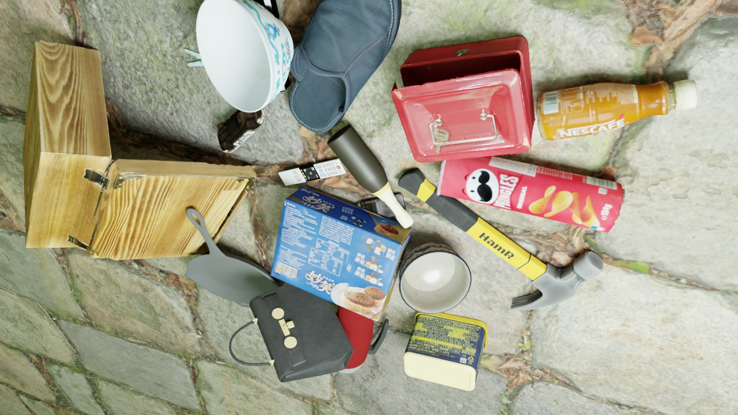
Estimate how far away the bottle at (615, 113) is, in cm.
61.8
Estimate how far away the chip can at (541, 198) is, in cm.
71.8
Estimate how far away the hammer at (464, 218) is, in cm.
82.1
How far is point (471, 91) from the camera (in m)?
0.618
